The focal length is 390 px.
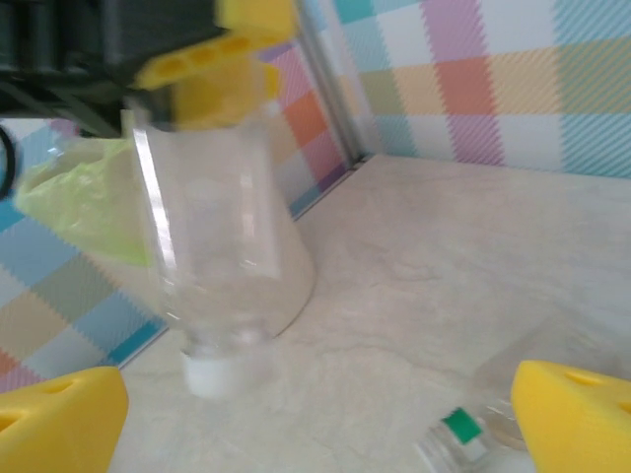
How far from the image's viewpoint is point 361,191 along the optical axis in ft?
2.359

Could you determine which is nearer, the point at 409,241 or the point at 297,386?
the point at 297,386

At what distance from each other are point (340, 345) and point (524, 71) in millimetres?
424

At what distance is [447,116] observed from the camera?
2.092 feet

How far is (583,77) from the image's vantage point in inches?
17.90

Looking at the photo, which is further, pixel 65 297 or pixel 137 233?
pixel 65 297

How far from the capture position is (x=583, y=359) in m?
0.335

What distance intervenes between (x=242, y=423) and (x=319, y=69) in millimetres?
643

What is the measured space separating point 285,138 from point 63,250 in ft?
1.440

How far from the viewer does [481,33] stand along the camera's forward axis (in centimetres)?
51.0

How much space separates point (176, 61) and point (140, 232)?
28.4 cm

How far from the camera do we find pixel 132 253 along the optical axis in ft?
1.283

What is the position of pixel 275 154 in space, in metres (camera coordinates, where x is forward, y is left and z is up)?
(0.776, 0.071, 0.167)

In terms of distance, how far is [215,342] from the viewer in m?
0.159

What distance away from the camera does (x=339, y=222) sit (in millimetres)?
668

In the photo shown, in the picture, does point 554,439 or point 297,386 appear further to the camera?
point 297,386

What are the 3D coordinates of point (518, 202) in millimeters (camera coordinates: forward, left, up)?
(521, -280, 48)

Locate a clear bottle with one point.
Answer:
[222,227]
